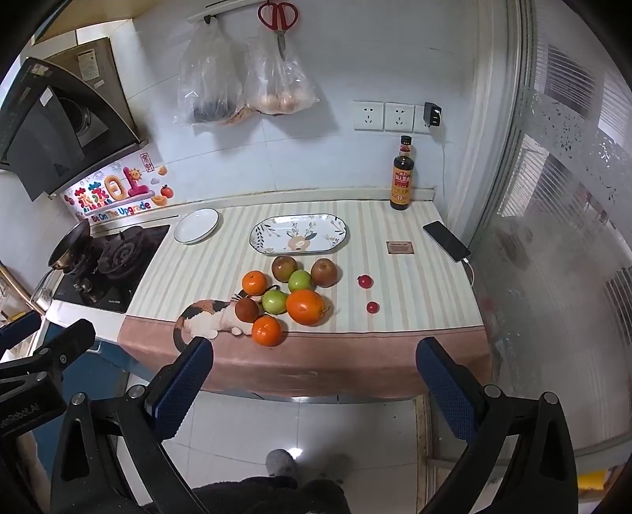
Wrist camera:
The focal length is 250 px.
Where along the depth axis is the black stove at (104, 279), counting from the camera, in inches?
27.1in
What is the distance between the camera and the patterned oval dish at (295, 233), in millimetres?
718mm
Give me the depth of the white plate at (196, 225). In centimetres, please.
79.9cm
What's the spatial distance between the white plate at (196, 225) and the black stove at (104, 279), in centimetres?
45.5cm
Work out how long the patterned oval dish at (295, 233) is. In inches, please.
11.1in
